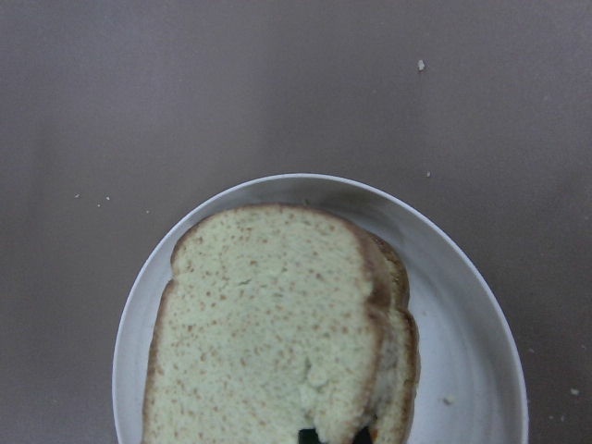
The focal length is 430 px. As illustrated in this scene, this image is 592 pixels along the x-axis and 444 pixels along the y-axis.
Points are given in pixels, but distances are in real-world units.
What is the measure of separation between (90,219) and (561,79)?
0.971 feet

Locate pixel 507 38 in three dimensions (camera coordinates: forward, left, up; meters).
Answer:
(0.213, -0.105, 0.091)

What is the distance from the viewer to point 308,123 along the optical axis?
247mm

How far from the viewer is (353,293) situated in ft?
0.550

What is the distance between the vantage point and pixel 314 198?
0.222 meters

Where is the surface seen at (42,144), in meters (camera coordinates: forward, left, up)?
(0.329, 0.197, 0.059)

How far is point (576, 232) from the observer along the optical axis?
0.192 metres

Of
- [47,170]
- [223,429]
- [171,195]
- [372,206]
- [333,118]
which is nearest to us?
[223,429]

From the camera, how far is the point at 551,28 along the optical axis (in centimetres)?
20.6

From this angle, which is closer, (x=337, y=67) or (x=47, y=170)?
(x=337, y=67)

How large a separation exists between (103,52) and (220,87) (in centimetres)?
11.2

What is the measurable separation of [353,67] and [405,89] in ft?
0.108

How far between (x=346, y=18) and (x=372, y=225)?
0.407 feet

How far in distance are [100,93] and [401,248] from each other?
0.245m

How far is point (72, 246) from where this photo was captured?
0.999 ft

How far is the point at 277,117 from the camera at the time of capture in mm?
255

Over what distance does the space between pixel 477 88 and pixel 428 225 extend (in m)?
0.077

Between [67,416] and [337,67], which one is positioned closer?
[337,67]

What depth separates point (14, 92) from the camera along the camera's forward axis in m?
0.350

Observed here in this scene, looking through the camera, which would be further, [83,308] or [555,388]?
[83,308]

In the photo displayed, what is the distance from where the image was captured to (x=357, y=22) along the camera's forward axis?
24.4 centimetres

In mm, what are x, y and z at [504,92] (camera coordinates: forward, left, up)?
(210, -102, 63)

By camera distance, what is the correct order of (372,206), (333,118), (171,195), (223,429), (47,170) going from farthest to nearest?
1. (47,170)
2. (171,195)
3. (333,118)
4. (372,206)
5. (223,429)
